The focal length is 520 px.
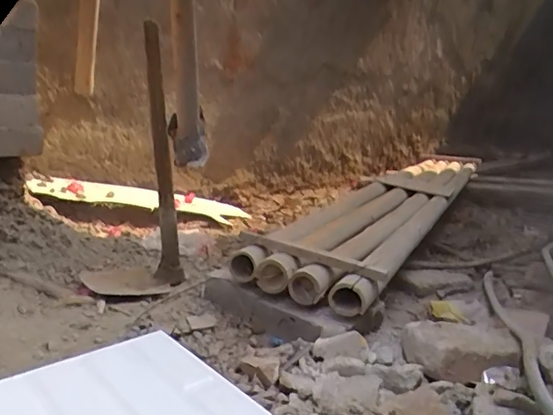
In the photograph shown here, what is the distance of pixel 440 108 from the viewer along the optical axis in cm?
265.6

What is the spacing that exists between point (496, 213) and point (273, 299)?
57.99 inches

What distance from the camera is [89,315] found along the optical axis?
1.045 metres

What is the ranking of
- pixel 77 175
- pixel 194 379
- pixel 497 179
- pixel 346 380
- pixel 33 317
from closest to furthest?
pixel 194 379, pixel 346 380, pixel 33 317, pixel 77 175, pixel 497 179

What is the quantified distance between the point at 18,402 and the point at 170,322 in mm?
420

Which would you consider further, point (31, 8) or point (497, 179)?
point (497, 179)

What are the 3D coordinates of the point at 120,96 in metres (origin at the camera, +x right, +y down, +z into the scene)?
(-0.545, -0.388, 1.817)

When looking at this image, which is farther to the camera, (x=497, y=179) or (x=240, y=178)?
(x=497, y=179)

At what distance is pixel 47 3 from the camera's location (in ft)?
5.153

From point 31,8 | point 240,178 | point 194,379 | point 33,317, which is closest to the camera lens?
point 194,379

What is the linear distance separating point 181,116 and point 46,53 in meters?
0.580

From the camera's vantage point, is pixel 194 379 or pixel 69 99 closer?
pixel 194 379

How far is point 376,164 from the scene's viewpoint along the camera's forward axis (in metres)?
2.574

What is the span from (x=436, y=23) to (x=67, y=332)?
1.787 m

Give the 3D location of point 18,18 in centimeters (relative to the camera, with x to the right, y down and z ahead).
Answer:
(-55.4, -40.7, 112.1)

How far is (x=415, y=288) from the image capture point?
1384mm

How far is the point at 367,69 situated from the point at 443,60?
34.8 cm

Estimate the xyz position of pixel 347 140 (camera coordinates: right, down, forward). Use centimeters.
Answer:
(33.2, -31.3, 242.7)

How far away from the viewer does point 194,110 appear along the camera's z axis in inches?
53.77

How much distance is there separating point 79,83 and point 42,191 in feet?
1.248

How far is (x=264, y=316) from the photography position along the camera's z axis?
1.115 metres

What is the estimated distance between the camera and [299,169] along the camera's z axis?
2.407 m

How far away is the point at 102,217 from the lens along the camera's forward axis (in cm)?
166.9
